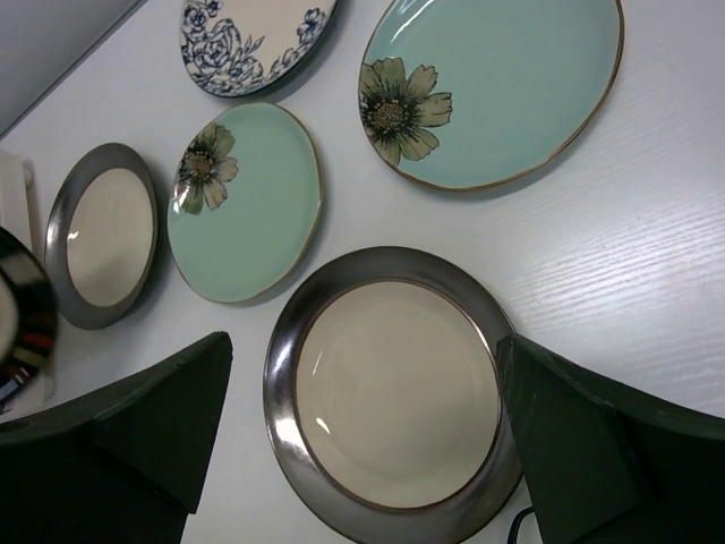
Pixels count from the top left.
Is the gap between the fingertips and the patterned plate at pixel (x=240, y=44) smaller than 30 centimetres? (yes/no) no
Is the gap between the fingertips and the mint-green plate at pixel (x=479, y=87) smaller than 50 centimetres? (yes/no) yes
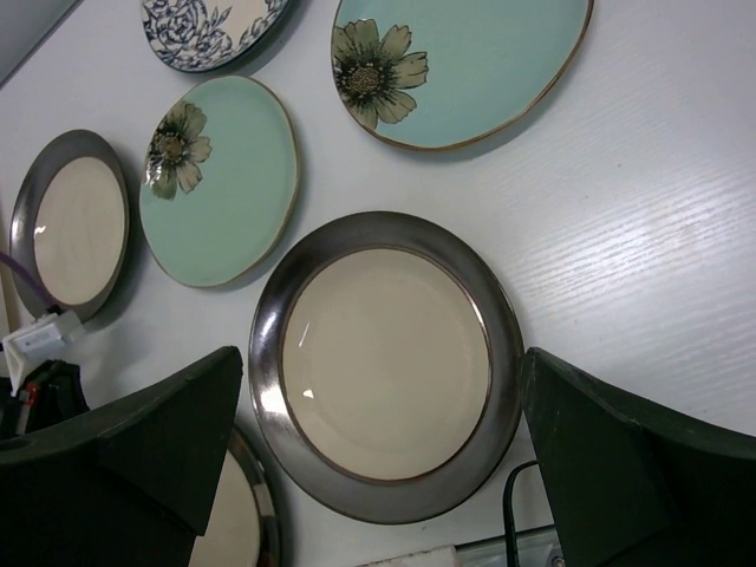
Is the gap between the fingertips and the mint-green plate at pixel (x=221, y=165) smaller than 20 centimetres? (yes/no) no
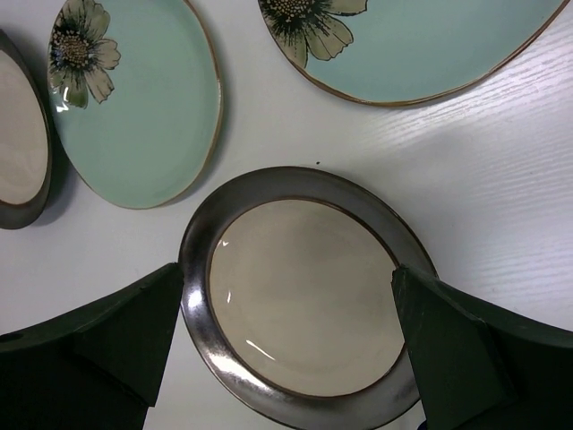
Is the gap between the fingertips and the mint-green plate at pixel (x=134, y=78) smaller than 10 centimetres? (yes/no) no
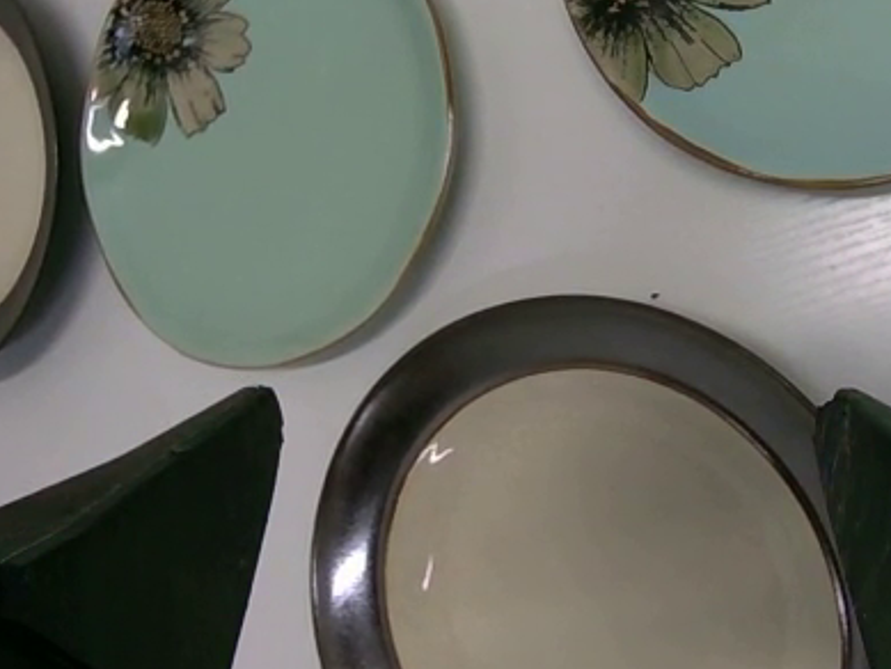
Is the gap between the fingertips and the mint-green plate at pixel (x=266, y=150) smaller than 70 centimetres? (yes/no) yes
